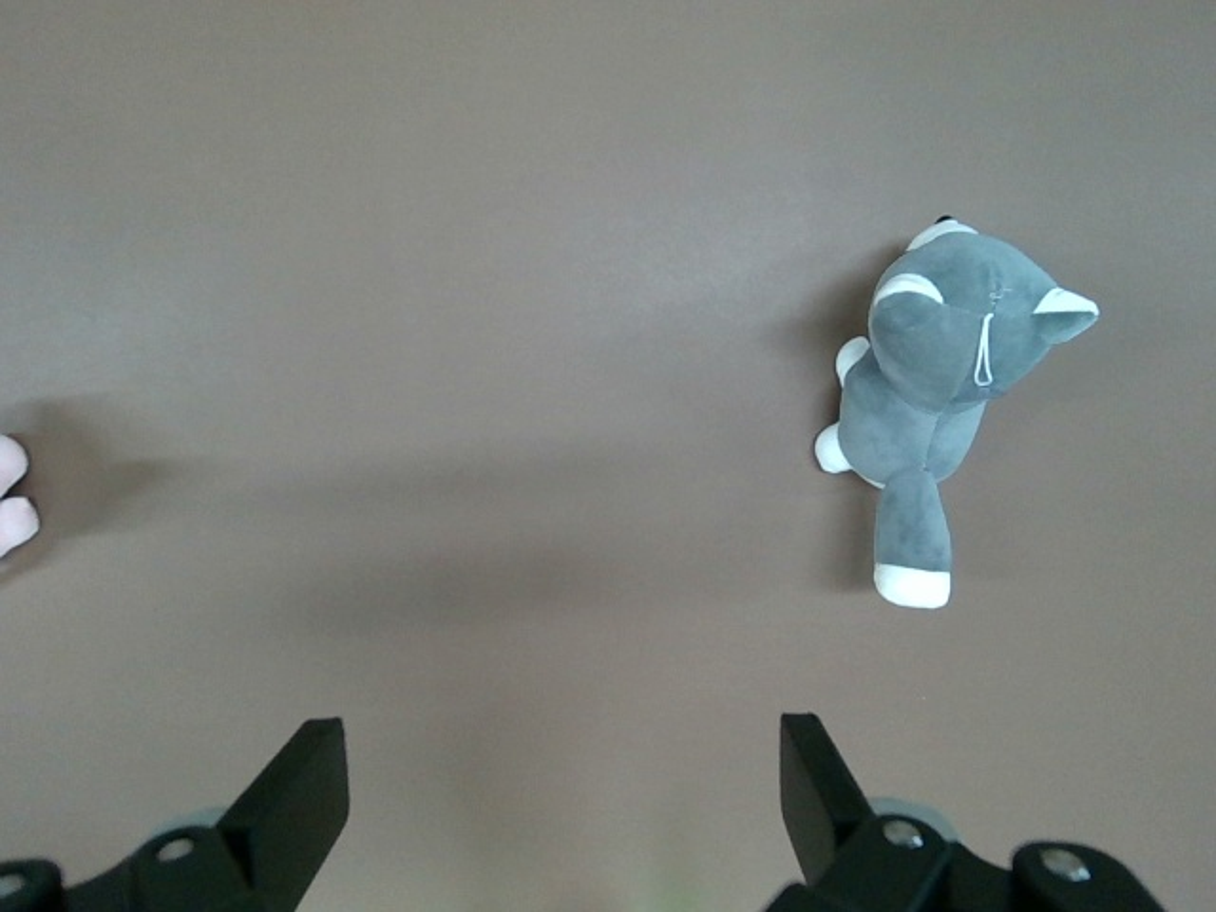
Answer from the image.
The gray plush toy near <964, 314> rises 15.2 centimetres from the table.
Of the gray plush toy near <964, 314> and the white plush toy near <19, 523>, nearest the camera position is the gray plush toy.
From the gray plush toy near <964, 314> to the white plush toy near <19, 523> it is 74.9 centimetres.
